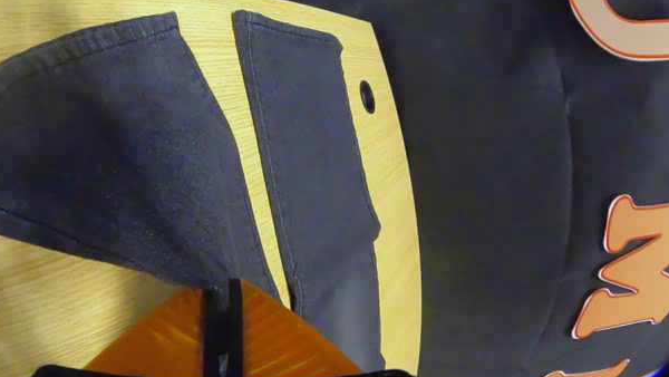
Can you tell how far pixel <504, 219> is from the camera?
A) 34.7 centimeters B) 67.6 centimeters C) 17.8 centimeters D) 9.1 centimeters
B
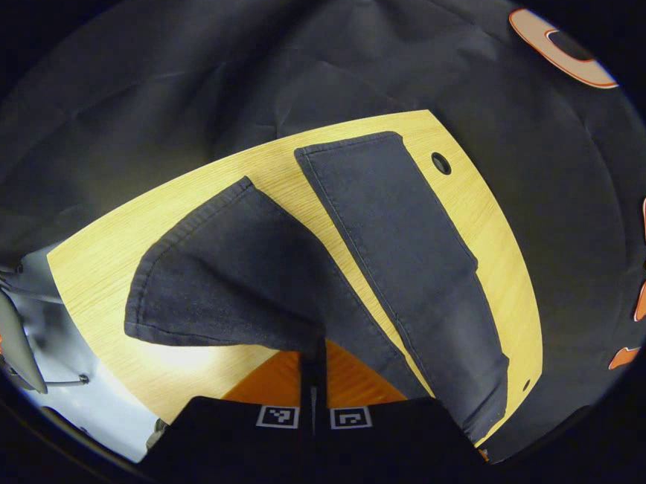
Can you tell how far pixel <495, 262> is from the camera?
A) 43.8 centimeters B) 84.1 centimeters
A
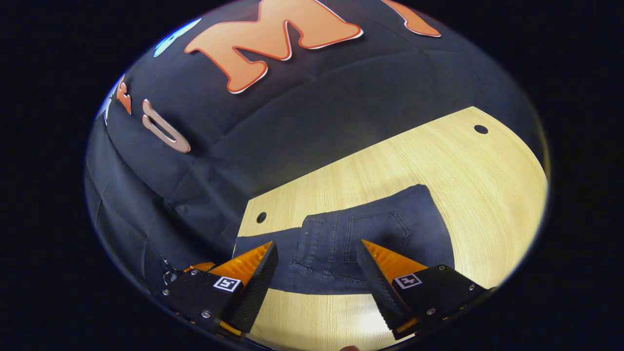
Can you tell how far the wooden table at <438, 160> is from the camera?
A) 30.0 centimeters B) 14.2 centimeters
A
